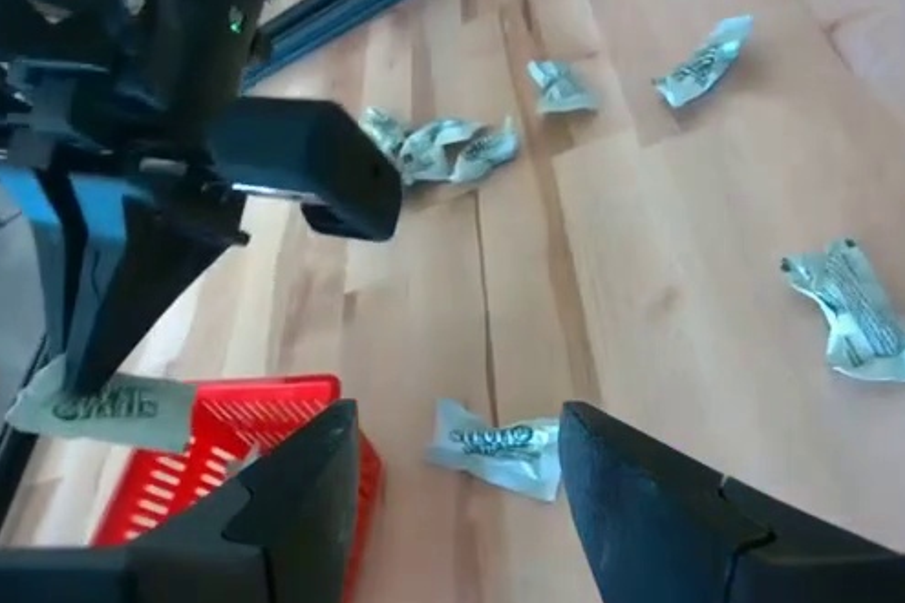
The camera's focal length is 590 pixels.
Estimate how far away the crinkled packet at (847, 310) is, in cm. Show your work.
Physical size ≈ 5.2 cm
Endpoints: (806, 254), (899, 381)
Size in pixels = √((899 - 806)² + (381 - 254)²) = 157 px
Depth = focal length · physical size / size in pixels = 590 · 5.2 / 157 = 19.5 cm
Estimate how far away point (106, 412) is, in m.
0.20
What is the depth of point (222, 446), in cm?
30.1
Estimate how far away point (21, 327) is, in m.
2.67
